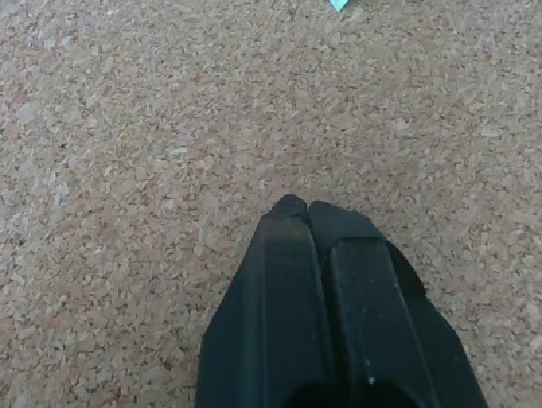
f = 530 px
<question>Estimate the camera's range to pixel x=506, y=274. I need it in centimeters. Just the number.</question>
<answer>10.0</answer>
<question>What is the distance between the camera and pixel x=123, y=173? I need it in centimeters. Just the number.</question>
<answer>11.4</answer>
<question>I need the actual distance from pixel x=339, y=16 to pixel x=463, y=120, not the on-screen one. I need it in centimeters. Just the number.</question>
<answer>4.2</answer>
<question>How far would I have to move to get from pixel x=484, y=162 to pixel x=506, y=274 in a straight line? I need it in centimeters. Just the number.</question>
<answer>2.5</answer>
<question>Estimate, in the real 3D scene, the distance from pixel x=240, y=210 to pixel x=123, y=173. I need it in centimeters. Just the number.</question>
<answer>2.7</answer>
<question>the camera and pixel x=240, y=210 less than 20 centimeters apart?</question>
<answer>Yes.</answer>
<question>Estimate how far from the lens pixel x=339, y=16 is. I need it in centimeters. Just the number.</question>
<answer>13.4</answer>
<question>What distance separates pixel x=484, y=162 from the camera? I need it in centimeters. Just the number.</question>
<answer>11.2</answer>
